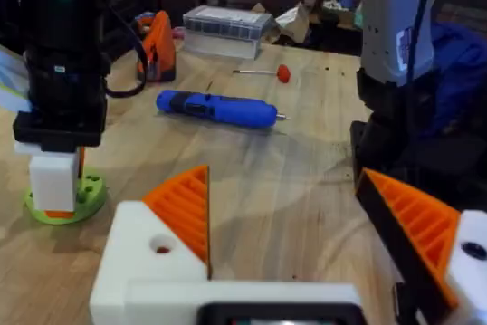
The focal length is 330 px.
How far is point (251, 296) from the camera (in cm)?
10.1
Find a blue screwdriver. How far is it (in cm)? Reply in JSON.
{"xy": [248, 112], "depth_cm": 52.9}
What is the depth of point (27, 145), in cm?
27.6
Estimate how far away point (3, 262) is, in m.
0.327
